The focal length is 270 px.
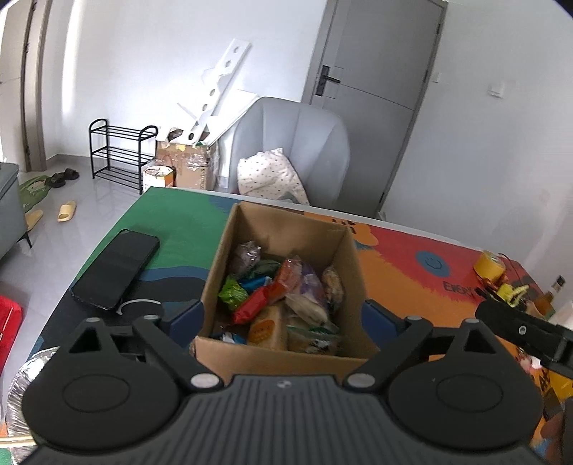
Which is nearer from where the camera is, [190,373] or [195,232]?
[190,373]

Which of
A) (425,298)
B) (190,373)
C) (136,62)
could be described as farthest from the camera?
(136,62)

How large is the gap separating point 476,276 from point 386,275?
0.298 metres

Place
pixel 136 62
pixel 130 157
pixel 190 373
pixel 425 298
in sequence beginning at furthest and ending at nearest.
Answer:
pixel 130 157
pixel 136 62
pixel 425 298
pixel 190 373

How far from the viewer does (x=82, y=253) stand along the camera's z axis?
4.055 feet

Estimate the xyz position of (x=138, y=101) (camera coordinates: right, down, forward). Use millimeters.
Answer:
(-1157, -1109, 1693)

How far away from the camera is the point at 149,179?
1.599 metres

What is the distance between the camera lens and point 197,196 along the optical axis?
538mm

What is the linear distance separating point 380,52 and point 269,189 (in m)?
1.442

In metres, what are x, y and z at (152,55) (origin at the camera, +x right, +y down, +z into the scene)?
(-0.989, -1.405, 1.485)

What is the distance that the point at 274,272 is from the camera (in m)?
0.349

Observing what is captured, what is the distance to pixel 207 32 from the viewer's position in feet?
4.659

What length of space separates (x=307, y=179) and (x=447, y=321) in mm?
837

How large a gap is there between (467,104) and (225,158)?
5.618 feet

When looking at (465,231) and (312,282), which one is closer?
(312,282)

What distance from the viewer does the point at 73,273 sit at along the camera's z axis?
3.652 feet

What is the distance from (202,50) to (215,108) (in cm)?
47.4

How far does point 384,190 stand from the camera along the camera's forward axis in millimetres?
2104

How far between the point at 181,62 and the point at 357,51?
4.175ft

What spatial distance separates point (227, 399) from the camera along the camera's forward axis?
5.2cm

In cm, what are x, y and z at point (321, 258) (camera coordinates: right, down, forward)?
(5.6, 2.7, 38.7)

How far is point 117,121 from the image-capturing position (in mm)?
1778

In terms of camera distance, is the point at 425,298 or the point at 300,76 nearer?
the point at 425,298
